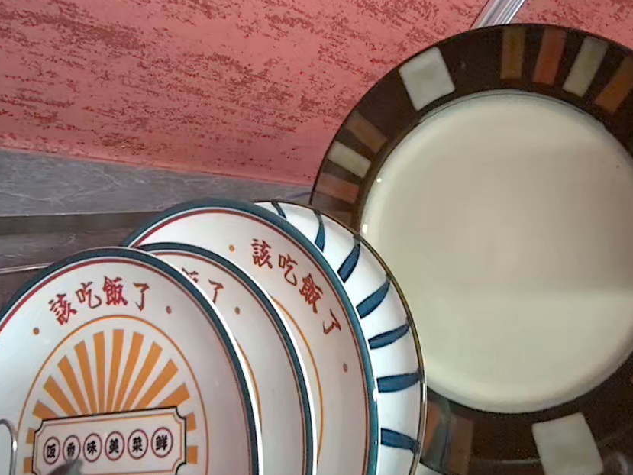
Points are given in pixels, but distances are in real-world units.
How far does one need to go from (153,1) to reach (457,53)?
13.27 inches

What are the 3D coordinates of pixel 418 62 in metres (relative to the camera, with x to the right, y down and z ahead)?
(0.060, -0.097, 0.294)

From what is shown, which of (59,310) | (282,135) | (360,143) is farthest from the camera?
(282,135)

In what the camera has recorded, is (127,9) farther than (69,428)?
Yes

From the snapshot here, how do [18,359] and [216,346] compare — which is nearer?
[216,346]

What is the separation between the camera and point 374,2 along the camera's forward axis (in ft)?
2.084

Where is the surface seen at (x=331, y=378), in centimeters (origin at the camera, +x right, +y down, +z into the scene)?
(0.7, 6.0, 24.4)

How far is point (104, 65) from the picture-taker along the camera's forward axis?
20.24 inches

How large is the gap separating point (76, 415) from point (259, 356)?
0.094 m

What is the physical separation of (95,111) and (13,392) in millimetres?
349

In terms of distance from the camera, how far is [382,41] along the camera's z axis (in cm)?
69.1

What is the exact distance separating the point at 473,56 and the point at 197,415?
0.221m

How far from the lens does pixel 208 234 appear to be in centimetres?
28.0

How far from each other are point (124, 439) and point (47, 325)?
2.78 inches

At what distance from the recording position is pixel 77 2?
1.503 feet

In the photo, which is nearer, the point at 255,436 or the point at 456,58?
the point at 255,436

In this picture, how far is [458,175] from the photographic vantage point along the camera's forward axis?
0.293 meters

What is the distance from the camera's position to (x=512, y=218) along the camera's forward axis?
10.97 inches

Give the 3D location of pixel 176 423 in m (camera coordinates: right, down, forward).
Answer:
(-0.060, 0.073, 0.231)

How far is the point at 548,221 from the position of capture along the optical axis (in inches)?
10.55

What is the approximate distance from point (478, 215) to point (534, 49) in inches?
3.51

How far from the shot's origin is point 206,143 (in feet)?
2.146

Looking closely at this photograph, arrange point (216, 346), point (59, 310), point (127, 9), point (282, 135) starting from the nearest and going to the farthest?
point (216, 346), point (59, 310), point (127, 9), point (282, 135)
